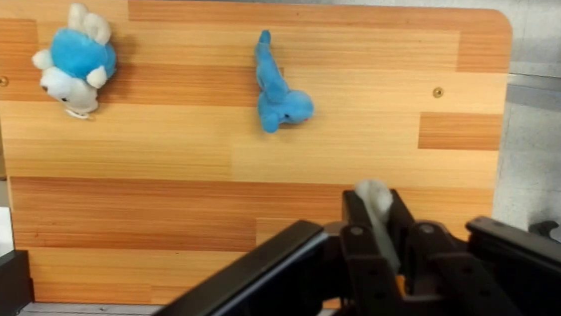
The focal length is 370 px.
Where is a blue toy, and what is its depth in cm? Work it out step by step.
Location: (275, 90)
Edges: (258, 39), (290, 123)
Size in the image = √((290 − 258)² + (123 − 39)²) = 90 px
Real size ≈ 6.3 cm
Depth = focal length × real size / size in the image = 370 × 6.3 / 90 = 25.9 cm
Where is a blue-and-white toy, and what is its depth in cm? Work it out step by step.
Location: (80, 55)
Edges: (53, 97), (108, 23)
Size in the image = √((108 − 53)² + (97 − 23)²) = 92 px
Real size ≈ 6.6 cm
Depth = focal length × real size / size in the image = 370 × 6.6 / 92 = 26.5 cm
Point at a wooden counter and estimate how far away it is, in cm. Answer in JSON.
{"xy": [145, 211], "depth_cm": 32.0}
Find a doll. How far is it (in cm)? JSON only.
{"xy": [373, 190], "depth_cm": 16.2}
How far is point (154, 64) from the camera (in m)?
0.296
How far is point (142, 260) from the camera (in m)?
0.328
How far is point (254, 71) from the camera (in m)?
0.297
